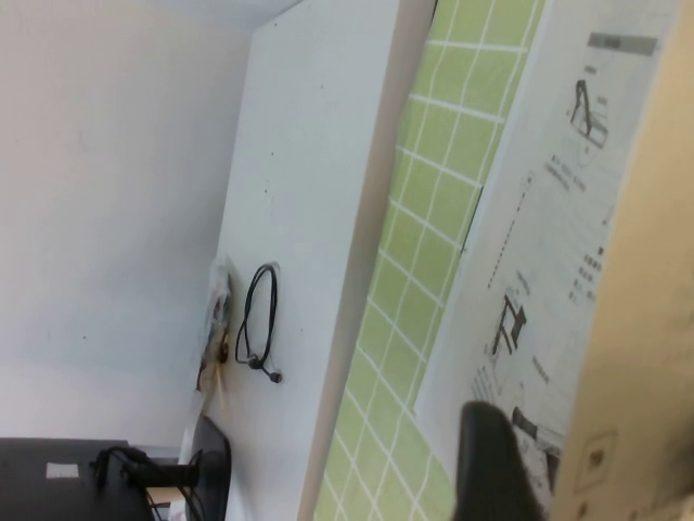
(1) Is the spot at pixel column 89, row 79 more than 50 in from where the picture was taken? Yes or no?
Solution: no
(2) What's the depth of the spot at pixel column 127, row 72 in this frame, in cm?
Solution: about 99.0 cm
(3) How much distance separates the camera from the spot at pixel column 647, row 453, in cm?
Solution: about 23.4 cm
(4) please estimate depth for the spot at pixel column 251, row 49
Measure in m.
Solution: about 1.023 m
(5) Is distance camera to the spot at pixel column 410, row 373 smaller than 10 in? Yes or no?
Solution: no
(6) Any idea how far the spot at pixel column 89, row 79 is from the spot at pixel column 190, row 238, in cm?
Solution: about 28.6 cm
